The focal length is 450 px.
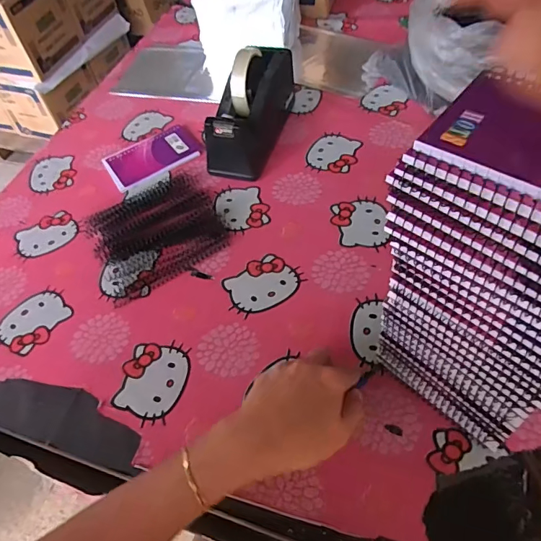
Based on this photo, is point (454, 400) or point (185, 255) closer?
point (454, 400)

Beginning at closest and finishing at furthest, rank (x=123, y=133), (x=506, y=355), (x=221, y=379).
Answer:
1. (x=506, y=355)
2. (x=221, y=379)
3. (x=123, y=133)

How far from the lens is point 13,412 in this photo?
1.509 ft

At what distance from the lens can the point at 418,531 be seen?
0.367 meters

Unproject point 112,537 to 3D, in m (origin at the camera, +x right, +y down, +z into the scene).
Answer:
(-0.104, 0.177, 0.295)

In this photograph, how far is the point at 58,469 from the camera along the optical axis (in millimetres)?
434

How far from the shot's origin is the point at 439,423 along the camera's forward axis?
1.375 feet

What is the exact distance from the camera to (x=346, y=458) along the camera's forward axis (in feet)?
1.322

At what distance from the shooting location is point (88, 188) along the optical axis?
671 millimetres

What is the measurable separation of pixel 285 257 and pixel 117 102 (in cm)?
48.2

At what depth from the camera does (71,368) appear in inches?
19.17

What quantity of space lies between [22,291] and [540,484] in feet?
1.955

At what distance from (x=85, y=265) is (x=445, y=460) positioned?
463 millimetres

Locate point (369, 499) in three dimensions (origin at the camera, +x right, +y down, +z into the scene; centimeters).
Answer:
(8.6, 19.8, 38.4)

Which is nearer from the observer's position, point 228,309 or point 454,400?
point 454,400

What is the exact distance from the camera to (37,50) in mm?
1854

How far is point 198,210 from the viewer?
60.7 centimetres

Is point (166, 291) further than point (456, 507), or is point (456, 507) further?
point (166, 291)

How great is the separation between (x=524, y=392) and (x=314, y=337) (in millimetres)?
219

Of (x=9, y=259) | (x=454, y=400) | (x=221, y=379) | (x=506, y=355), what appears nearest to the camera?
(x=506, y=355)

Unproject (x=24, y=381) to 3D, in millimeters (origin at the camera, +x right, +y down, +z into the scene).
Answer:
(-268, 121, 484)

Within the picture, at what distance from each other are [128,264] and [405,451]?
383mm

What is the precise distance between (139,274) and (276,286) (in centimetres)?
17.4
